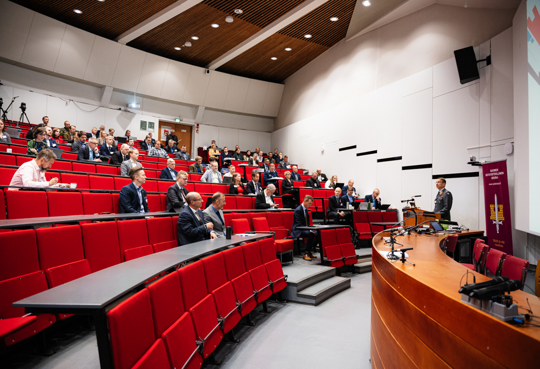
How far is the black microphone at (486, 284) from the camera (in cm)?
98.7
